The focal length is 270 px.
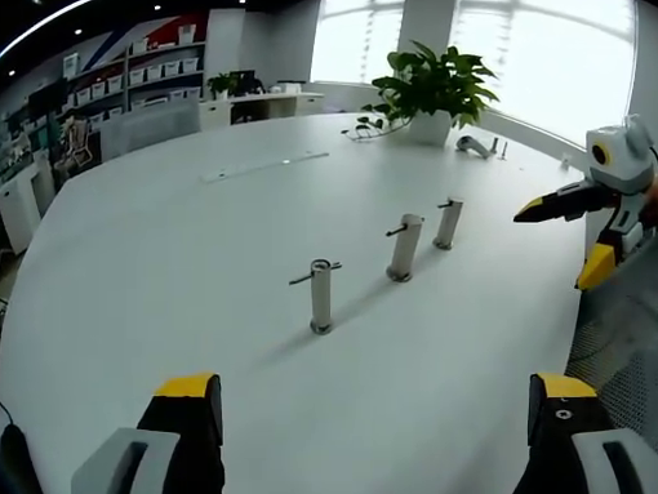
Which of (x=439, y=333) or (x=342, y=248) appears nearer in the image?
(x=439, y=333)

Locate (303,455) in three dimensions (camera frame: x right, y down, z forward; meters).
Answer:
(-0.020, 0.123, 0.128)

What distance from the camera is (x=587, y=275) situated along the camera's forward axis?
14.0 centimetres

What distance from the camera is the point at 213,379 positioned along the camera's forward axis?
0.312 feet

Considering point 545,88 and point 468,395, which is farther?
point 545,88

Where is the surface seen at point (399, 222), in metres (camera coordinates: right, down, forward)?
(0.094, -0.033, 0.359)

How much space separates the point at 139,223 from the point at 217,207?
13.1 centimetres

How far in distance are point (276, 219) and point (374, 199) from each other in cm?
15.8

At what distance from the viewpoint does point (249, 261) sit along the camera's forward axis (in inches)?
11.10

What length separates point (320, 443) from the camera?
136 millimetres

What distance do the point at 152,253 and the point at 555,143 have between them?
2.509 m

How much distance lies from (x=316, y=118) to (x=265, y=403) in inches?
46.11

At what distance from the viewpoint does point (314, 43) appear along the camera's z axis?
132.70 inches

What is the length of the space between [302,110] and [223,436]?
334.6 cm

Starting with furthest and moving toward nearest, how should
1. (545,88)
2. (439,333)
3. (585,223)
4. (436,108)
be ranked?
(545,88), (436,108), (585,223), (439,333)

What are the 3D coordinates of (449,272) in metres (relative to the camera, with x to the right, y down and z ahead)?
(0.130, 0.027, 0.275)

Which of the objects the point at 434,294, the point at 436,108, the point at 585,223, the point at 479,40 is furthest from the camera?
the point at 479,40

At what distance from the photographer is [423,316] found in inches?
8.79

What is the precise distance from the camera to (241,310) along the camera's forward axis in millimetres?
226

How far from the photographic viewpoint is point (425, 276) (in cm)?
26.8

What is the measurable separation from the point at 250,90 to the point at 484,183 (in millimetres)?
3445

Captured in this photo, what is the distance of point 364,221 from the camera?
357 mm

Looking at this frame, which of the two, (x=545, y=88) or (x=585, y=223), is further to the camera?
(x=545, y=88)
